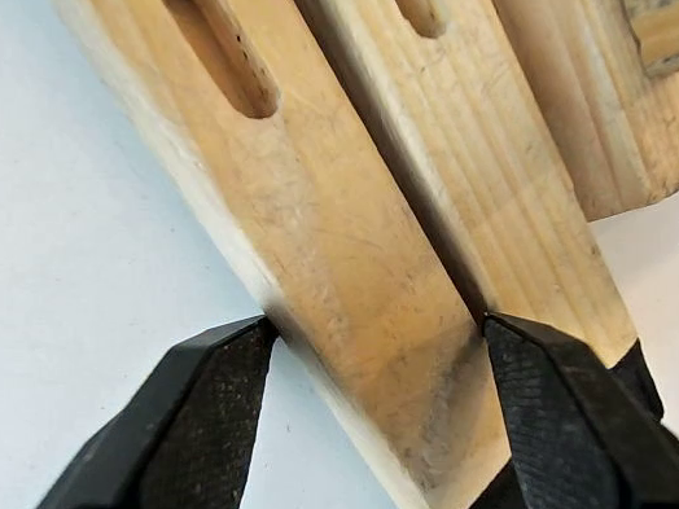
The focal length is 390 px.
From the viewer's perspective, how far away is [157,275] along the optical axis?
0.343 ft

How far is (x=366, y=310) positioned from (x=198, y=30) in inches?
2.52

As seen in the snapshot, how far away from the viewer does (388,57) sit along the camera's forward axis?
3.70 inches

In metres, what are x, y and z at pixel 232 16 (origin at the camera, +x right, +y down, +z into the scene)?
(-0.020, -0.045, 0.082)

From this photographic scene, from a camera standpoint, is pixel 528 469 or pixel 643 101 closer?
pixel 528 469

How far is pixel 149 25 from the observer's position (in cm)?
8.0

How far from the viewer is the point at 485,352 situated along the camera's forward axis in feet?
0.30

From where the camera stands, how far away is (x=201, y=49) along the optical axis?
8.4cm

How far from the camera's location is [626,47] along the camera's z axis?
0.10 metres

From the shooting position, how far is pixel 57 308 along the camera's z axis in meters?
0.10

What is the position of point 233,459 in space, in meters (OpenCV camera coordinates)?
(-0.020, 0.039, 0.073)

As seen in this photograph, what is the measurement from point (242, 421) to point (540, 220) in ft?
0.29

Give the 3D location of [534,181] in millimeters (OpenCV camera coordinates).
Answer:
(52, -19, 103)

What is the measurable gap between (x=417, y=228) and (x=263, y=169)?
3.5 cm

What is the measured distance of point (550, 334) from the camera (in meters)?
0.07

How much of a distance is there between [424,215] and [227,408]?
63 millimetres

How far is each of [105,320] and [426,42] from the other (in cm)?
10.3

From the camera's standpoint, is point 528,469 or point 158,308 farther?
point 158,308

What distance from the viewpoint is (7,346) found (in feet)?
0.32

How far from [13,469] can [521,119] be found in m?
0.15

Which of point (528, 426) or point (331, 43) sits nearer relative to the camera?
point (528, 426)
